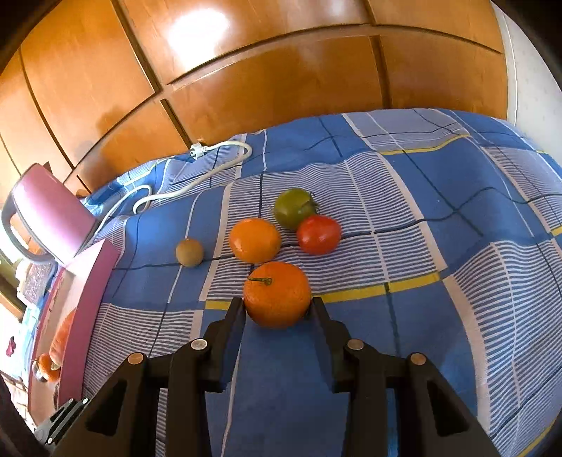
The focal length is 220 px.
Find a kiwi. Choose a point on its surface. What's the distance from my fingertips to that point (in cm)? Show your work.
Where the fingertips would meet: pixel (278, 304), depth: about 12.9 cm
Kiwi: pixel (190, 251), depth: about 17.9 cm
Forward = object depth - fingertip depth = 17.9 - 12.9 = 5.0 cm
Right of the fingertips: about -7.7 cm
Down from the fingertips: about -3.1 cm
Straight-line distance = sqrt(forward^2 + right^2 + down^2) = sqrt(5.0^2 + (-7.7)^2 + (-3.1)^2) = 9.7 cm
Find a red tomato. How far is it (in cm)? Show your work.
Pixel: (319, 234)
Edges: (298, 227), (338, 243)
Size in pixels = sqrt((338 - 298)^2 + (243 - 227)^2) = 43 px
Physical size: about 3.0 cm
Distance from the camera = focal length * physical size / size in pixels = 220 * 3.0 / 43 = 15.3 cm
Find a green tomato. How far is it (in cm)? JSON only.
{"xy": [293, 207], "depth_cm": 15.9}
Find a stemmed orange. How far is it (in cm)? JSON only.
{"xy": [278, 294], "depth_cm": 10.7}
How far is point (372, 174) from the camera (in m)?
0.185
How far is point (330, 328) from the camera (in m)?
0.090
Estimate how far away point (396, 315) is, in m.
0.105
